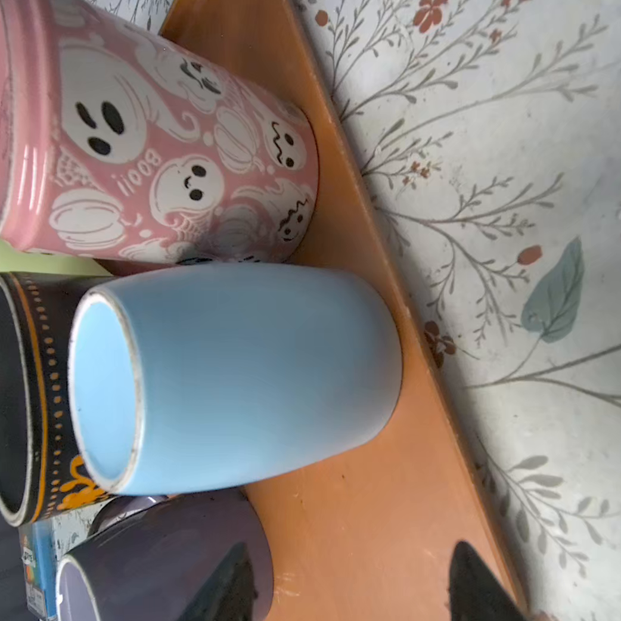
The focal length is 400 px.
Drawing a vertical divider line midway between the pink mug seen at (139, 158) and the light blue mug seen at (235, 366), which side of it is the light blue mug seen at (235, 366) on, left or right? right
Starting a slow downward pan at the top of the picture, which would a viewer see before the other: the light blue mug seen at (235, 366) or the pink mug seen at (139, 158)? the pink mug
Which arrow key, left or right, moves a cursor on this image from the light blue mug seen at (235, 366) toward the pink mug seen at (139, 158)? left
